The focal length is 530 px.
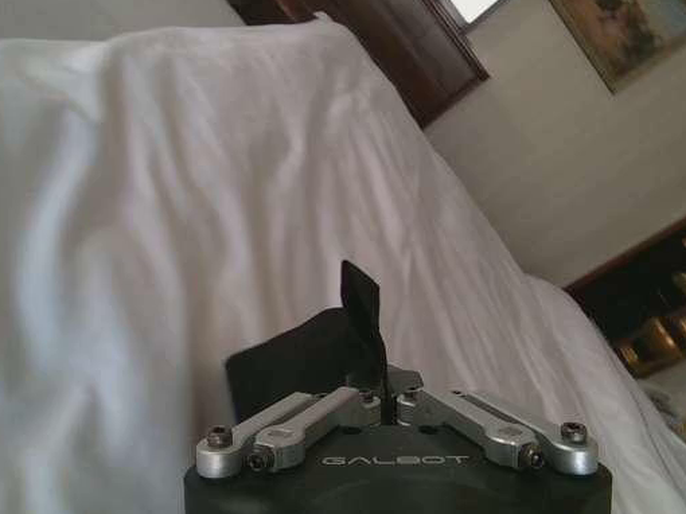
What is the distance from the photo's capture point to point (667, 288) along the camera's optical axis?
3325 mm

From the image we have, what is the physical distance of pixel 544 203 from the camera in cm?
351.0

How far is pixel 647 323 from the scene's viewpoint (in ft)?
8.014

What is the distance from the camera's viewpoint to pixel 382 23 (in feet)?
9.196

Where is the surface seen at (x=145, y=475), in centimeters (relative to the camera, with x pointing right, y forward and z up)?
(-8.9, 23.9, -9.9)

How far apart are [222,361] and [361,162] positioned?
0.550 metres

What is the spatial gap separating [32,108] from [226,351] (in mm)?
181

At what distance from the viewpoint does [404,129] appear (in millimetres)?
1237

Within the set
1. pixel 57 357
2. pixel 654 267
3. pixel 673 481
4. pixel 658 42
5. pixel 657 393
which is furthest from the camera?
pixel 654 267

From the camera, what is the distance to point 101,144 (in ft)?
1.108

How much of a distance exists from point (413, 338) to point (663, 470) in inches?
31.47

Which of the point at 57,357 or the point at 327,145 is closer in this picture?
the point at 57,357

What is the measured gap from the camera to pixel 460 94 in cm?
288.7

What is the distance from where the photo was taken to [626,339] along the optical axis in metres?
2.559

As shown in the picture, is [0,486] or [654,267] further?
[654,267]

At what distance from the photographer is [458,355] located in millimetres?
666

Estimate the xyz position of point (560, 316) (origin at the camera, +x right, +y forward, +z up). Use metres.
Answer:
(0.631, 1.527, -0.174)

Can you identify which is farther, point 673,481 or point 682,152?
point 682,152

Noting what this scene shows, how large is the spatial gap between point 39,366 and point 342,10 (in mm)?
2911

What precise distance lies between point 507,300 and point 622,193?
277.1 cm

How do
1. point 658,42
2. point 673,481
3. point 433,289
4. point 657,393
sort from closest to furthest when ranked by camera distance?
point 433,289
point 673,481
point 657,393
point 658,42

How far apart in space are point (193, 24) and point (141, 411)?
102.4 cm

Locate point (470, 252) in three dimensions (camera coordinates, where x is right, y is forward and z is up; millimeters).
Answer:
(247, 1026, 9)
